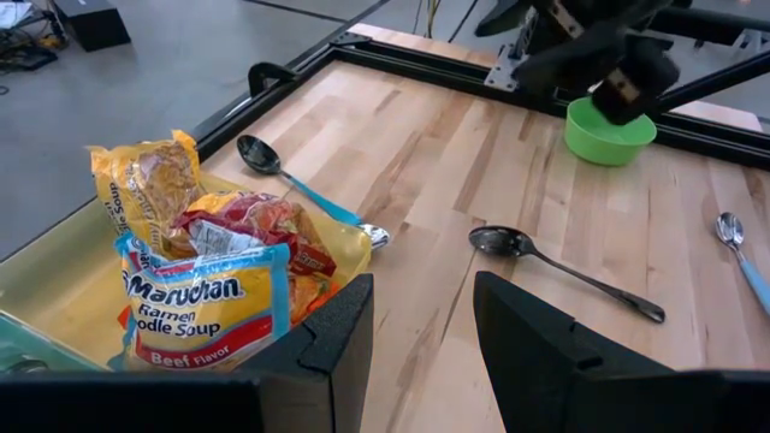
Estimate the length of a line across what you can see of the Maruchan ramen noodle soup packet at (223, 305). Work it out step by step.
Actual size ≈ 10.0 cm
Edges: (130, 301), (289, 309)
Apparent size = sqrt((289 - 130)^2 + (309 - 301)^2) = 159 px
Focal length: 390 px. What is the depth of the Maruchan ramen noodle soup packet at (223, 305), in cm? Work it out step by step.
Depth = focal length * actual size / apparent size = 390 * 10.0 / 159 = 24.5 cm
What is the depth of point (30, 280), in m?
0.32
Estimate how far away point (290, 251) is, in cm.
27.8
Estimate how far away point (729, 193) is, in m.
0.52
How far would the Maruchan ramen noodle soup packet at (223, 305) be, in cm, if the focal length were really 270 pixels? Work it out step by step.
Depth = focal length * actual size / apparent size = 270 * 10.0 / 159 = 17.0 cm
